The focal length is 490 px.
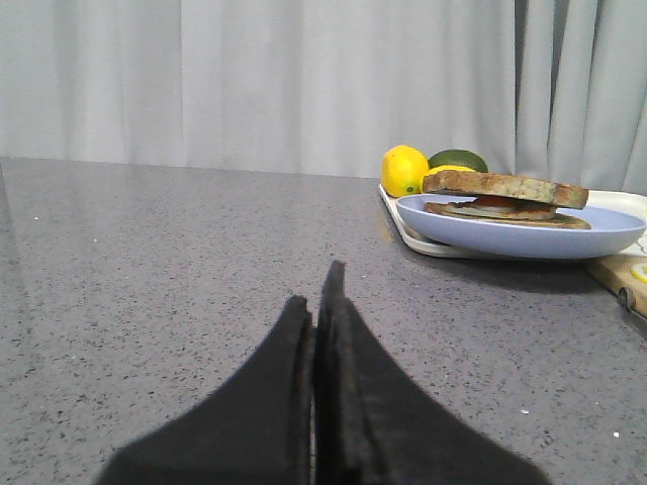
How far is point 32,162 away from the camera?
0.787 metres

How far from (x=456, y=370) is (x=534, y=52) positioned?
598 millimetres

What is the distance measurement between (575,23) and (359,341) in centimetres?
79.0

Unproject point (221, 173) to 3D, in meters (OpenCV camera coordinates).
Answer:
(-0.161, -0.073, 0.778)

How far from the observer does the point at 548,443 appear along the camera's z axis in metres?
0.244

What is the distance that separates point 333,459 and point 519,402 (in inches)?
9.05

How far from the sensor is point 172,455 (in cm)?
5.7

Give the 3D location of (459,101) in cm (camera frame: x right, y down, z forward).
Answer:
(20.7, -18.1, 76.1)

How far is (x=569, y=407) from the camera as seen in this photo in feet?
0.886

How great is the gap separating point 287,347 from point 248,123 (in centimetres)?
70.8

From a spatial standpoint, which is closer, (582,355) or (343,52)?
(582,355)

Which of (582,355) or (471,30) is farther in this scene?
(471,30)

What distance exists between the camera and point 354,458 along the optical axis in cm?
6.5

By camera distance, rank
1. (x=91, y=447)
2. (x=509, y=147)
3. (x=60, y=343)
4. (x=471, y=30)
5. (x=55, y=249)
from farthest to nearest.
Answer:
(x=509, y=147), (x=471, y=30), (x=55, y=249), (x=60, y=343), (x=91, y=447)

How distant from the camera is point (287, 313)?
0.112 metres

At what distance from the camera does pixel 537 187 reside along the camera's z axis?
0.435m

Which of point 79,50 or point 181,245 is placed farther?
point 79,50

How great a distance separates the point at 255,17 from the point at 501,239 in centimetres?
50.8

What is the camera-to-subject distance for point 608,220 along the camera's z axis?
0.495 metres

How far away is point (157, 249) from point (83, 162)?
42.4cm

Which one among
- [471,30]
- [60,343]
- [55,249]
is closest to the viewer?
[60,343]

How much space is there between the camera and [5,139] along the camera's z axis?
779 millimetres

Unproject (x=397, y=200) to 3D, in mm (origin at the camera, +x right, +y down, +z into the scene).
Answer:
(77, -20, 517)
